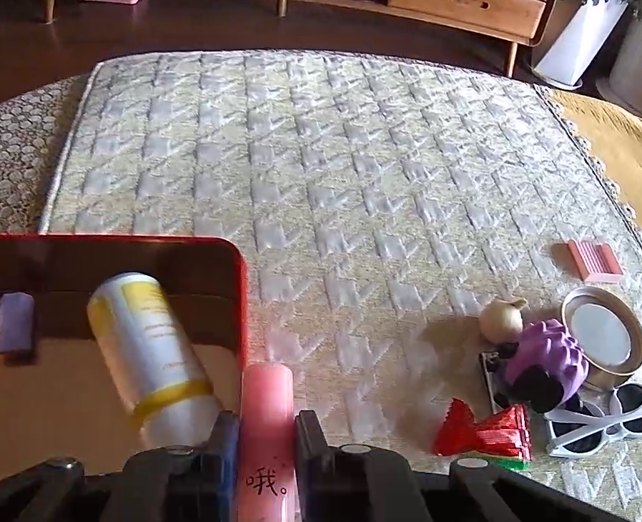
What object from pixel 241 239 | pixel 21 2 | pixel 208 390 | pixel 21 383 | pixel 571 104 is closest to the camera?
pixel 208 390

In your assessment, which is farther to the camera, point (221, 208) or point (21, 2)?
point (21, 2)

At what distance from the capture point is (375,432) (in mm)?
291

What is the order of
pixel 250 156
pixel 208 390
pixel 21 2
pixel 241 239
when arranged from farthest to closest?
pixel 21 2 > pixel 250 156 > pixel 241 239 > pixel 208 390

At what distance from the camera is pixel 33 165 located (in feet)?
1.300

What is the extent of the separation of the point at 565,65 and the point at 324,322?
1720mm

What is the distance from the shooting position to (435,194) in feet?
1.424

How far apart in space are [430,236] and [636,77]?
5.629 feet

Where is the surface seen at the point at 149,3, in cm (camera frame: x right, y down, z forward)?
(-58.2, -92.8, 168.0)

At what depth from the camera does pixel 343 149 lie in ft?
1.489

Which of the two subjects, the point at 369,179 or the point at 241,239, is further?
the point at 369,179

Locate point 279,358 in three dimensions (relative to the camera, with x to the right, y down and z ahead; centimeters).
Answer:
(-2.4, 5.7, 31.2)

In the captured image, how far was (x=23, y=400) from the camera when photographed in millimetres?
262

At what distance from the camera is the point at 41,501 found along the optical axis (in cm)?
7.2

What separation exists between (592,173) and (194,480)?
53.8cm

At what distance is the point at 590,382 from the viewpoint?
1.061 ft

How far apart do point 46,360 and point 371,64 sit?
447mm

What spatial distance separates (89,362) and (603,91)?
1.994m

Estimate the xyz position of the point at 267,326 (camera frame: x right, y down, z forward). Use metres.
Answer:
(-0.032, 0.040, 0.326)

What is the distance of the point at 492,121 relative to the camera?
0.532 m

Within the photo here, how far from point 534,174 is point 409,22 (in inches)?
56.59

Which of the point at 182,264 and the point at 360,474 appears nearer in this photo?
the point at 360,474

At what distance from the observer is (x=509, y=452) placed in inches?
10.82
